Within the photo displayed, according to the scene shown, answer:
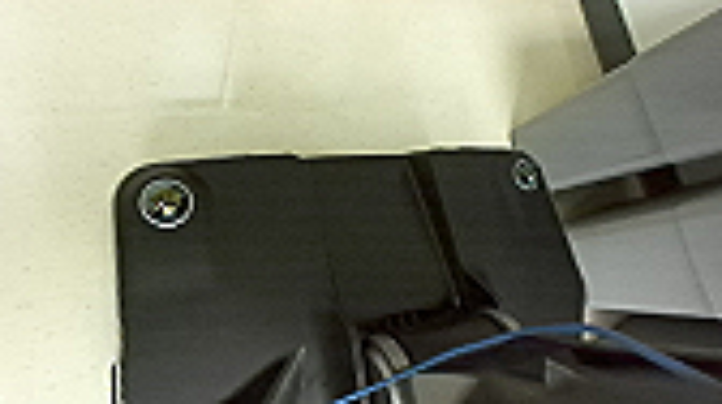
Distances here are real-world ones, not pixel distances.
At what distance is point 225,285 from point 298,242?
9.5 cm

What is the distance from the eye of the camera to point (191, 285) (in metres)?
0.425

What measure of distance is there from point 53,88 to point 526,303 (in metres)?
0.851

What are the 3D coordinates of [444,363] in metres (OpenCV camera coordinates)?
(0.077, 0.147, 0.357)

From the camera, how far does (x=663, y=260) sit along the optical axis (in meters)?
0.774

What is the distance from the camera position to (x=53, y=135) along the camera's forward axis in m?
0.658

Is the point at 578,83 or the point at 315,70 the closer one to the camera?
the point at 315,70

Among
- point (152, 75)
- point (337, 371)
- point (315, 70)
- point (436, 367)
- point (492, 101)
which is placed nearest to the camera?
point (436, 367)

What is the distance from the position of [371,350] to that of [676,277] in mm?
694

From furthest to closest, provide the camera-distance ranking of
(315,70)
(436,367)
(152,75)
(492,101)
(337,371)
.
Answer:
(492,101) → (315,70) → (152,75) → (337,371) → (436,367)

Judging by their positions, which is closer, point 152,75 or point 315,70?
point 152,75

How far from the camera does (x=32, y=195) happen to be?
62.8cm

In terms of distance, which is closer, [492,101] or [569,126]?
[569,126]

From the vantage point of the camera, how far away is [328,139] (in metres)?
0.860

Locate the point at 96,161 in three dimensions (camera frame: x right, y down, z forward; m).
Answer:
(-0.454, -0.070, 0.672)

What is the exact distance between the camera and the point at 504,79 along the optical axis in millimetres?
1127

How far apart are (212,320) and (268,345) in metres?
0.066

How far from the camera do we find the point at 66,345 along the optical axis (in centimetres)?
59.5

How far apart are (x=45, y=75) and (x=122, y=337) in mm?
546

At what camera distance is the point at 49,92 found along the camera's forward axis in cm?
66.9

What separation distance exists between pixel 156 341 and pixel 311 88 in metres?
0.623

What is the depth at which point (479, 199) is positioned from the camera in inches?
23.52

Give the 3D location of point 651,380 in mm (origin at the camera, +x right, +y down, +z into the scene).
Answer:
(167, 103, 225)
